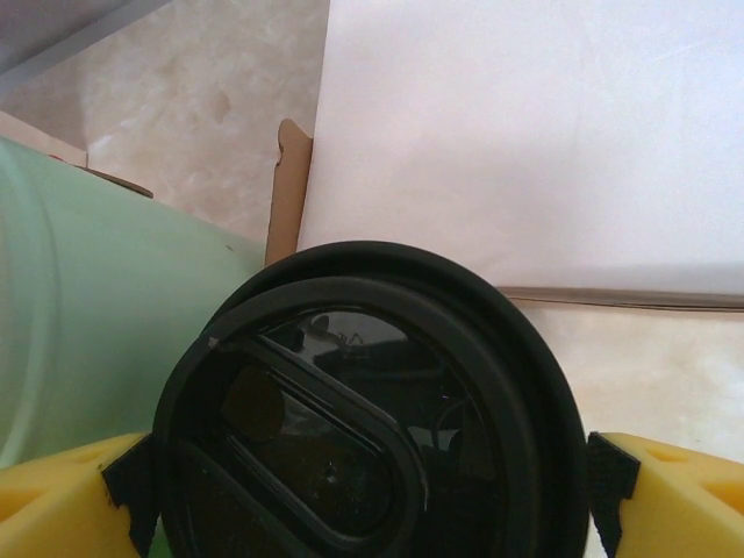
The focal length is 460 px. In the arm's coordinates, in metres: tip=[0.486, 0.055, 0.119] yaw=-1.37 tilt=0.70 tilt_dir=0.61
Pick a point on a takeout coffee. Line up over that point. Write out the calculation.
Takeout coffee: at (362, 408)
Spot straight below the gripper: (375, 456)
Offset right in the picture ≈ 0.003 m
Offset up in the picture ≈ 0.012 m
Picture right, in the arm's axes = (cos(yaw), sin(yaw)) = (cos(-1.37), sin(-1.37)) = (0.199, -0.980)
Picture up, in the arm's axes = (-sin(yaw), cos(yaw)) = (0.980, 0.199)
Move = offset right * picture right + offset up * picture up = 0.003 * (0.199, -0.980) + 0.012 * (0.980, 0.199) = (0.012, -0.001) m
New position = tip + move = (0.486, 0.055) + (0.012, -0.001) = (0.498, 0.054) m
Length of the move = sqrt(0.012^2 + (-0.001)^2) = 0.012 m
Lined up already (within 0.02 m)? 0.012 < 0.02, so yes
